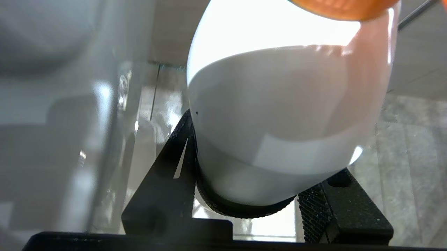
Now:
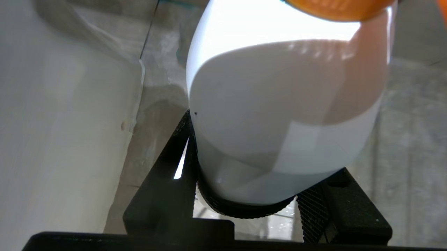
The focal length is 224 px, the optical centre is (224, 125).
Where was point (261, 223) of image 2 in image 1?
hidden
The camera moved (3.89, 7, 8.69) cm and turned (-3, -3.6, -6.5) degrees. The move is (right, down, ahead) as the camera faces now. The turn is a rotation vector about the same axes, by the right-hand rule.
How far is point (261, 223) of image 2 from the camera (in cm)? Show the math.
Match in image 1: hidden, so can't triangulate
Depth ~ 38.2 cm
